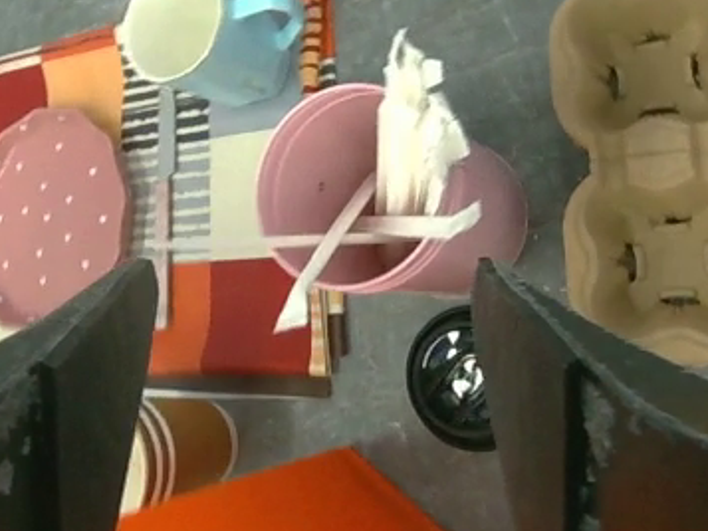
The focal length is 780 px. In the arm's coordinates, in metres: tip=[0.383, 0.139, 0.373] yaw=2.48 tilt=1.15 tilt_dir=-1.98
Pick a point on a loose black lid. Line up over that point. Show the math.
Loose black lid: pixel (447, 379)
Where the gripper would land: (613, 317)
Error right in the picture ~ -0.099 m
Error up in the picture ~ -0.037 m
Picture right, in the arm's axes = (cos(yaw), sin(yaw)) = (cos(2.48), sin(2.48)) = (-0.789, 0.614)
Picture up, in the arm's axes = (-sin(yaw), cos(yaw)) = (-0.614, -0.789)
Move = error right * picture right + error up * picture up = -0.099 * (-0.789, 0.614) + (-0.037) * (-0.614, -0.789) = (0.101, -0.032) m
Goal = tip + move = (0.383, 0.139) + (0.101, -0.032) = (0.484, 0.107) m
Length of the move = sqrt(0.101**2 + (-0.032)**2) = 0.106 m
Lined up to begin with (within 0.02 m)? 0.106 >= 0.02, so no
